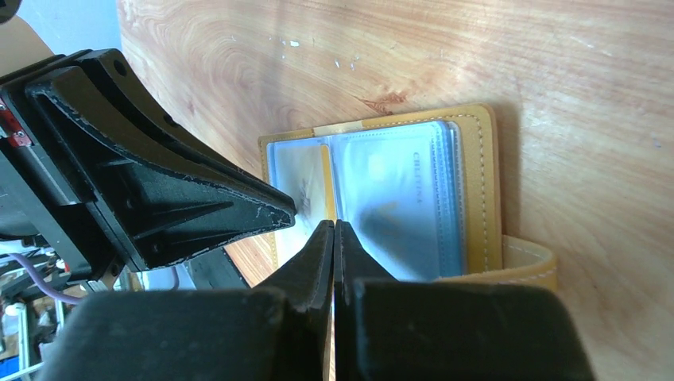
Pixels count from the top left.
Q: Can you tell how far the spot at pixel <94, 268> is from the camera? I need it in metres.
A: 0.16 m.
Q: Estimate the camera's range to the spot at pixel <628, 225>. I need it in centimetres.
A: 9 cm.
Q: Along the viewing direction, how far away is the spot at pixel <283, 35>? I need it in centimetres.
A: 19 cm.
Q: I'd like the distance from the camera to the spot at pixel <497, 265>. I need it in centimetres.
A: 11 cm.
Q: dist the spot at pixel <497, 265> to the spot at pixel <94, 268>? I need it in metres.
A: 0.17 m.
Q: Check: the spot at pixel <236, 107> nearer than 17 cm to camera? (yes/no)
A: No.
